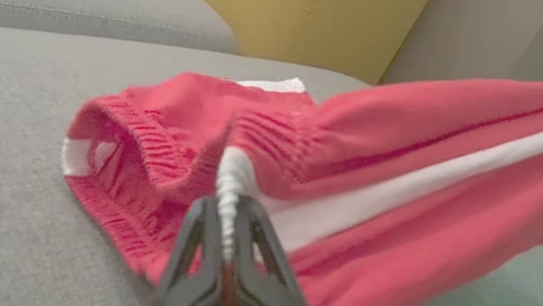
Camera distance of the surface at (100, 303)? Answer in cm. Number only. 18.4
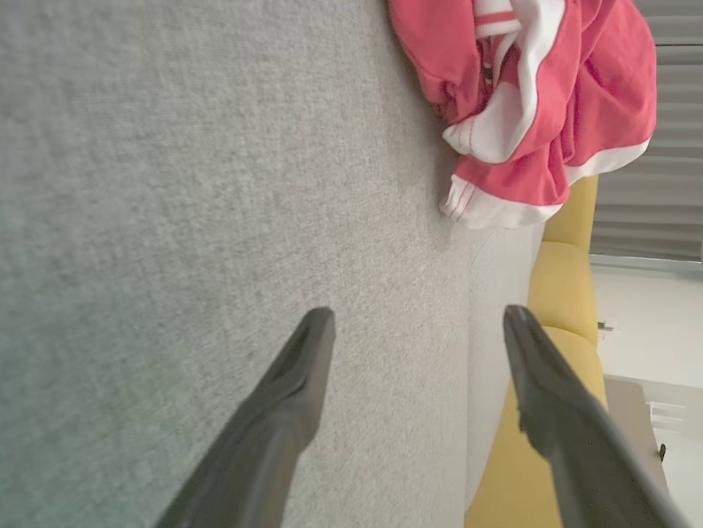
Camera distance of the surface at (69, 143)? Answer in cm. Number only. 8.3
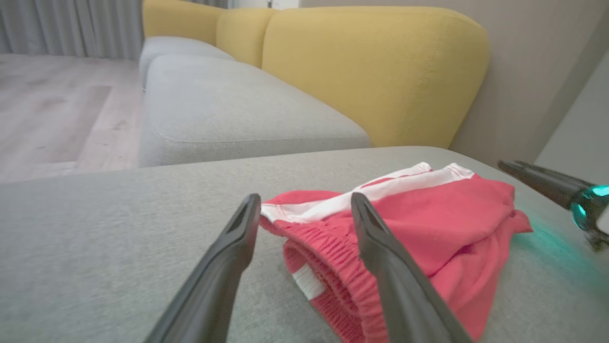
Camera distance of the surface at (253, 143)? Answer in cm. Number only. 48.5
